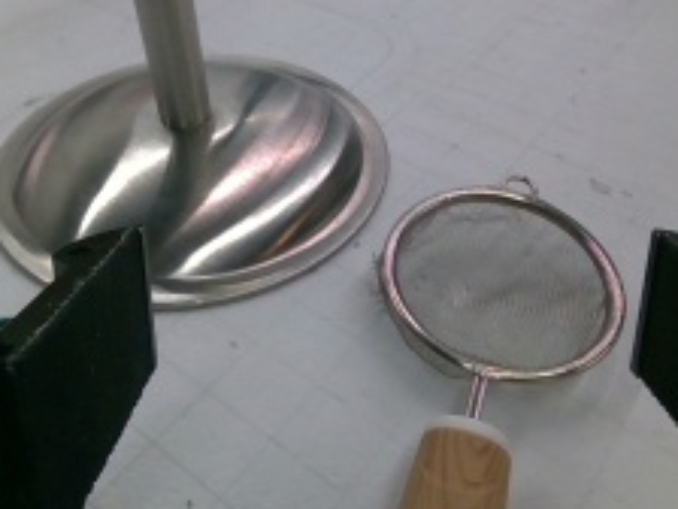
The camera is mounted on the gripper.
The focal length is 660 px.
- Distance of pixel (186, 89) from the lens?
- around 0.224 m
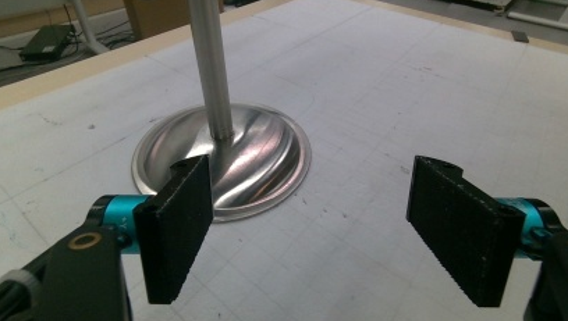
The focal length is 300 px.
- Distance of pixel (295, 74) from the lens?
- around 0.369 m
